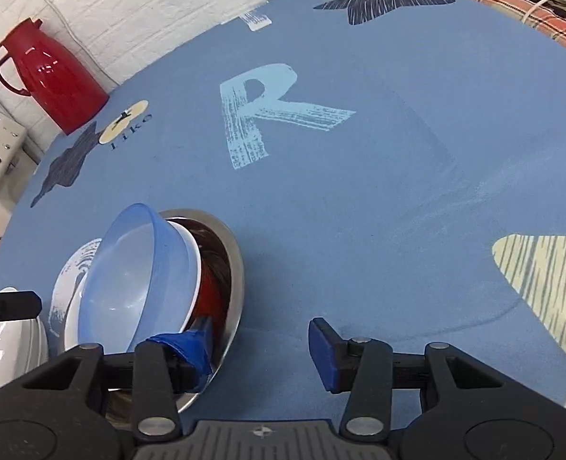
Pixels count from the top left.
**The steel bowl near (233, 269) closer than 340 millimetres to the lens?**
Yes

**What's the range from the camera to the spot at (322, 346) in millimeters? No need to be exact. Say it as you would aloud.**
One hundred eight millimetres

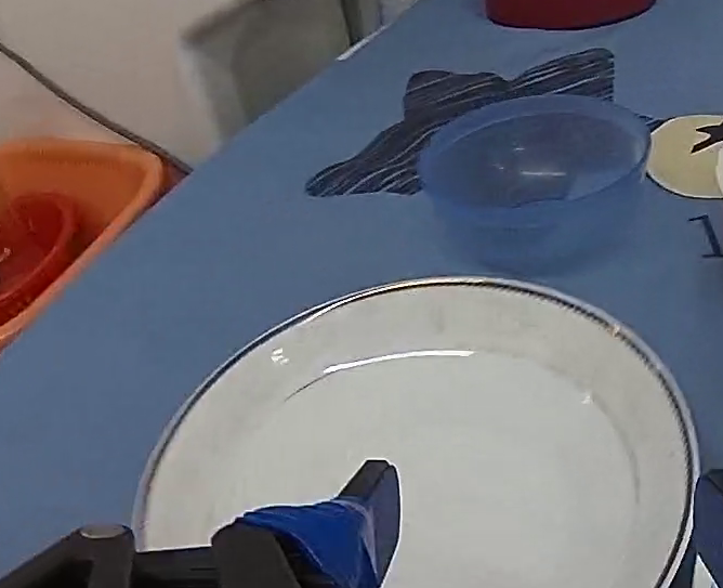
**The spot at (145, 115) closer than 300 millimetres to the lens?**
No

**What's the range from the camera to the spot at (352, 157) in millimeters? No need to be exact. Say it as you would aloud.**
Four hundred sixty-eight millimetres

